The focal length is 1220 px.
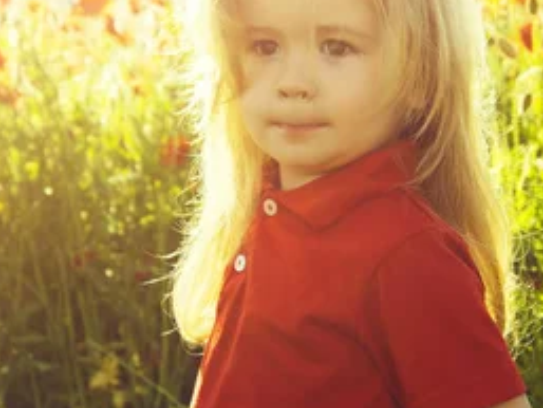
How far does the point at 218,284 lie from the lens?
1.63m

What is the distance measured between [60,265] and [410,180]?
60.7 inches

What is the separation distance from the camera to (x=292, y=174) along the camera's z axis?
55.6 inches

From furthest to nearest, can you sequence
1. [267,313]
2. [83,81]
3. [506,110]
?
[83,81]
[506,110]
[267,313]

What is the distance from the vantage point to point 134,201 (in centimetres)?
282

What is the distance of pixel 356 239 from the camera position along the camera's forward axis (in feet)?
4.22

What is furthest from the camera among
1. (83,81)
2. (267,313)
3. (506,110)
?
(83,81)

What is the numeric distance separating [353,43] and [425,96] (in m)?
0.13

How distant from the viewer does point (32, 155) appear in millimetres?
2865

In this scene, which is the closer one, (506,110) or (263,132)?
(263,132)

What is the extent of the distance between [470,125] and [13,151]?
1.60 meters

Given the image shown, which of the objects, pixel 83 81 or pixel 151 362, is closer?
pixel 151 362

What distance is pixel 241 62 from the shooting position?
1.43m

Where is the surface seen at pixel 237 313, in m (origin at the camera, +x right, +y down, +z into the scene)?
(-0.04, 0.13, 1.40)

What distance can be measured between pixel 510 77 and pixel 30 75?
1.11 m

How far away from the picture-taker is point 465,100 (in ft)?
4.72

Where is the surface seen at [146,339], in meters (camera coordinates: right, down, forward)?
(-0.28, 0.31, 2.78)

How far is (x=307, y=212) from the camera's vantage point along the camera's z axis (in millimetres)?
1330

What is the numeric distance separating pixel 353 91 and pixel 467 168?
0.67 feet

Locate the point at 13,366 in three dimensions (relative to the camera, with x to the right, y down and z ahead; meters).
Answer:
(-0.56, 0.36, 2.70)

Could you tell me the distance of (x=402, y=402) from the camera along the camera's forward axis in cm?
128

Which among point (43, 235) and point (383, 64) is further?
point (43, 235)

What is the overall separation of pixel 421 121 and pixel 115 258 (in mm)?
1429
